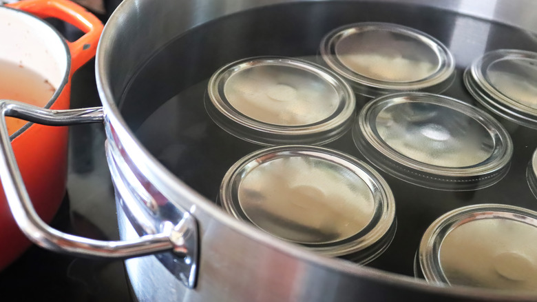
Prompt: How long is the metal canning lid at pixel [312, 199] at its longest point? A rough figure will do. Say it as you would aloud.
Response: Seven centimetres.

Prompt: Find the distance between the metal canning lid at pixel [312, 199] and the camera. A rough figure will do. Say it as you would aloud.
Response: Thirty-two centimetres.

